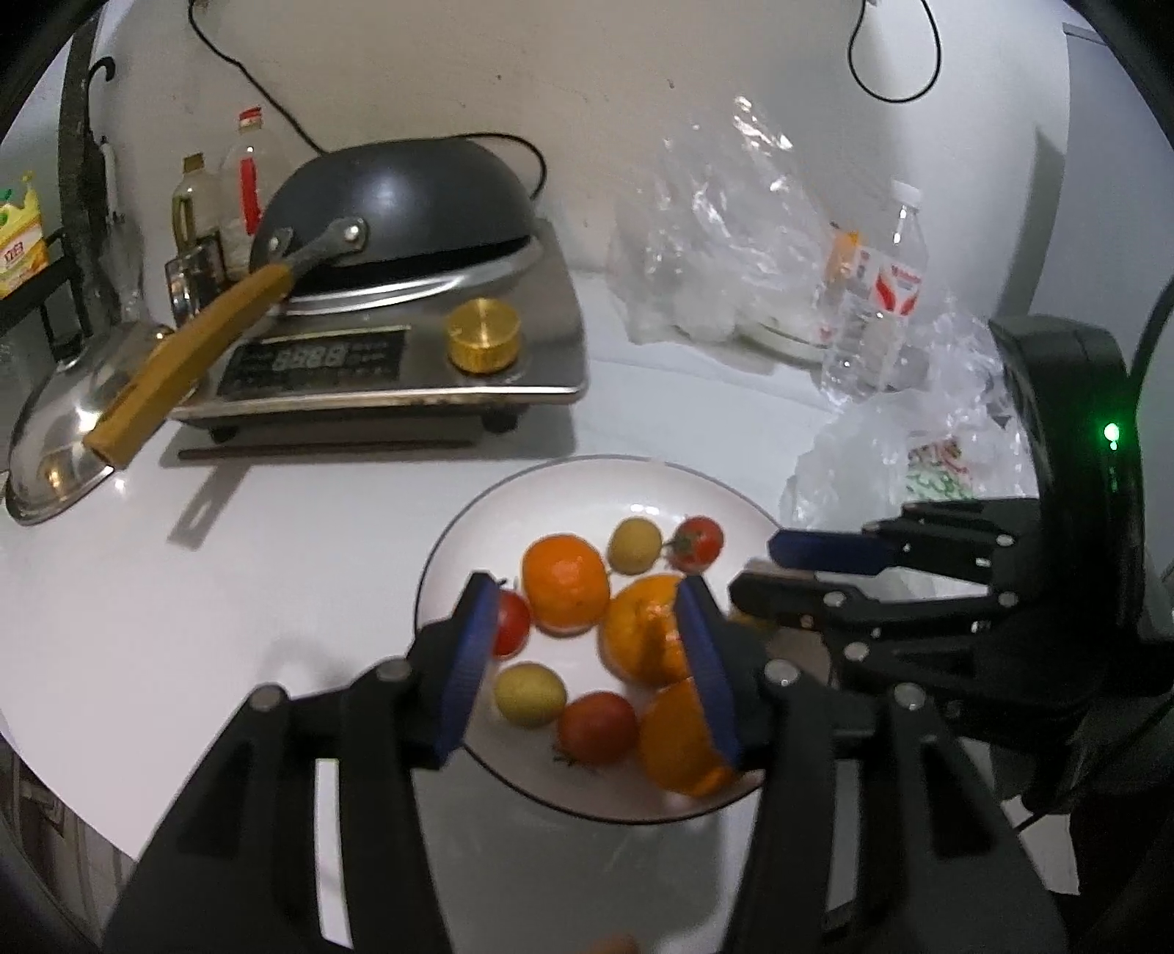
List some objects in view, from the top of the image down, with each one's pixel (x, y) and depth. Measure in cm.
black wok: [428, 206], 29.3 cm
clear plastic bag: [726, 235], 32.5 cm
clear plastic bottle: [881, 290], 29.5 cm
silver induction cooker: [366, 365], 22.5 cm
clear plastic bag: [957, 434], 27.0 cm
white plate: [586, 497], 23.3 cm
red tomato: [698, 542], 20.4 cm
orange fruit: [566, 583], 16.6 cm
red tomato: [514, 616], 16.8 cm
orange fruit: [640, 641], 15.4 cm
red tomato: [597, 729], 13.4 cm
orange fruit: [676, 751], 11.9 cm

